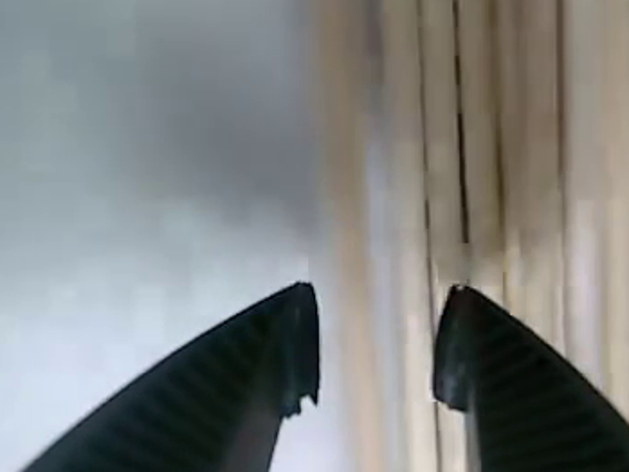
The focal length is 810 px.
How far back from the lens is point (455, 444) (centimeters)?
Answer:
15.5
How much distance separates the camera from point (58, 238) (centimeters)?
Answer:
13.6
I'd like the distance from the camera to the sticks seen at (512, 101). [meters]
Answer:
0.136
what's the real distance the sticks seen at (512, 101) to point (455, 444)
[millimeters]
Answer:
65
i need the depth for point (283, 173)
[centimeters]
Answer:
13.7
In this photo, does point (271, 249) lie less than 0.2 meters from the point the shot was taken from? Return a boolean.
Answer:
True
